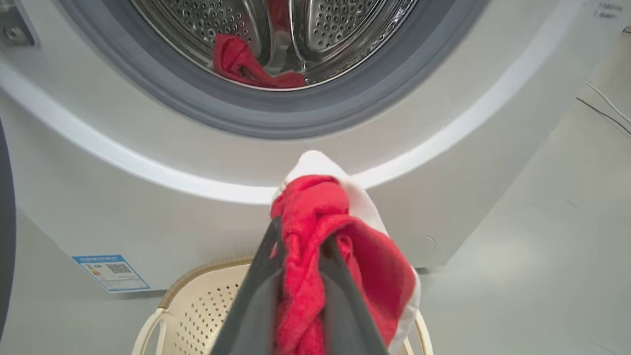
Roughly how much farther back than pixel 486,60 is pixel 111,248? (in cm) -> 7.6 cm
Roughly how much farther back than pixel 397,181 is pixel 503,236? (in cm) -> 26.9 cm
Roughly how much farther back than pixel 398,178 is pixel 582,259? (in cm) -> 24.5 cm
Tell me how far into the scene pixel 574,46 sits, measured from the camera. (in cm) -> 21.3 cm
